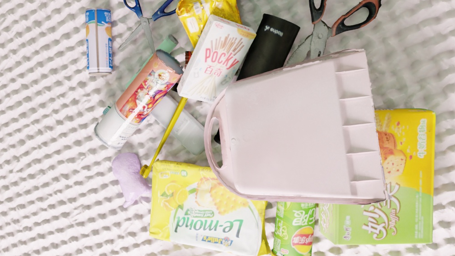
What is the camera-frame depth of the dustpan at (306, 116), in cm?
66.7
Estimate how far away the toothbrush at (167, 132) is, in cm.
82.2
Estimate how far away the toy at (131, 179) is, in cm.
86.5
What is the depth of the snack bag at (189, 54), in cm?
79.3
